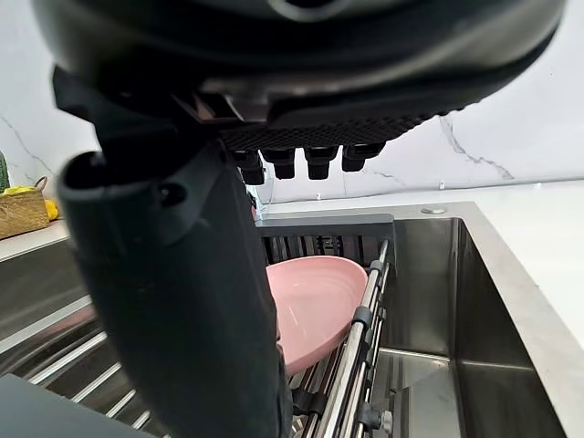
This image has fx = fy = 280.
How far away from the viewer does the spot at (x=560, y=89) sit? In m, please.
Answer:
0.367 m
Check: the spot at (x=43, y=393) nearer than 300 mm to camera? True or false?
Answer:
true
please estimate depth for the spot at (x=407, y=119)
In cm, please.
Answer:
7.2 cm
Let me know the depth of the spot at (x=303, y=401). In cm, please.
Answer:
15.0 cm
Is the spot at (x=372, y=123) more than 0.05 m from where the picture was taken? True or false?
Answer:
true
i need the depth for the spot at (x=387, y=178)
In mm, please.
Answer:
482 mm
